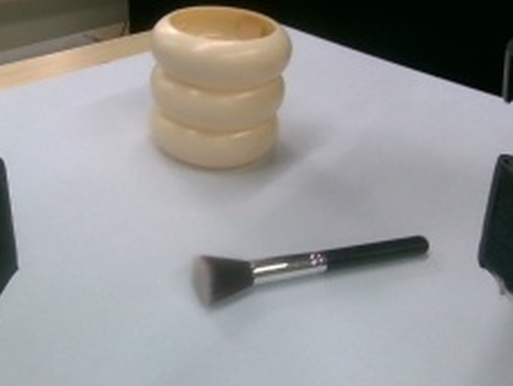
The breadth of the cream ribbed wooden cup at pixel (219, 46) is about 9.5 cm.
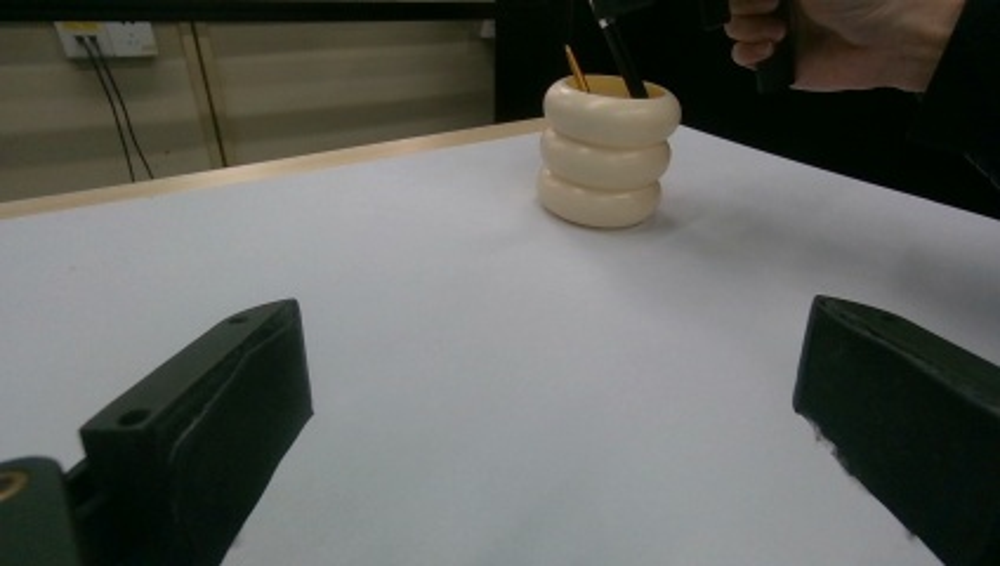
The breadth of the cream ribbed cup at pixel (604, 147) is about 9.6 cm.
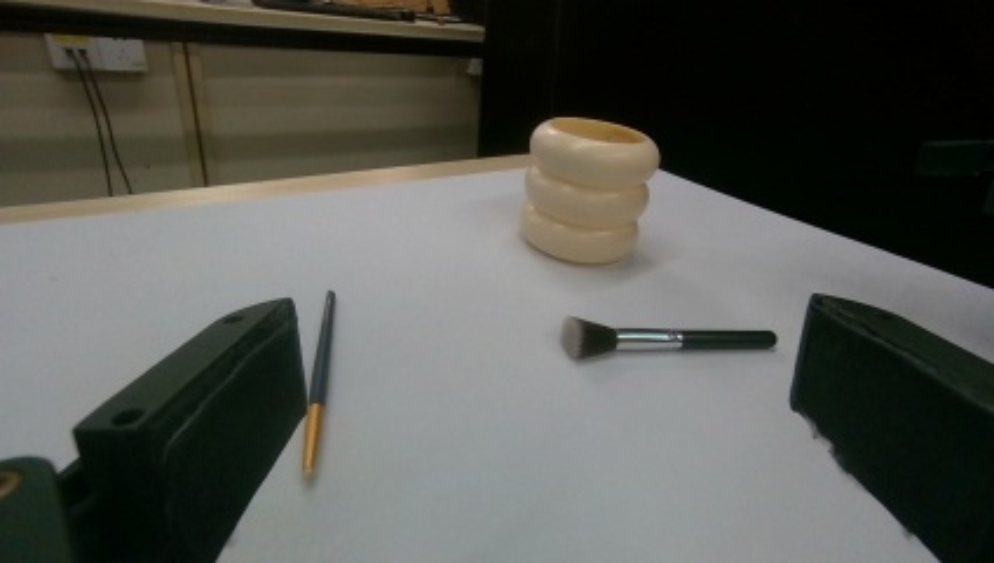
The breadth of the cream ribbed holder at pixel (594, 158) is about 9.5 cm.
